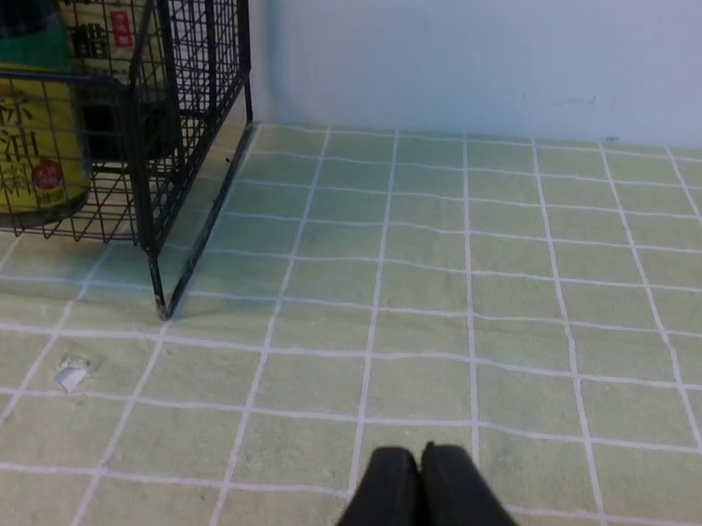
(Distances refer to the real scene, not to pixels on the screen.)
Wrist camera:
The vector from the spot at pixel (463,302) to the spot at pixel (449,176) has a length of 0.138 m.
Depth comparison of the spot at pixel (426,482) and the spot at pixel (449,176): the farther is the spot at pixel (449,176).
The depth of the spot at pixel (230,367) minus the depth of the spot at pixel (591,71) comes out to -0.187 m.
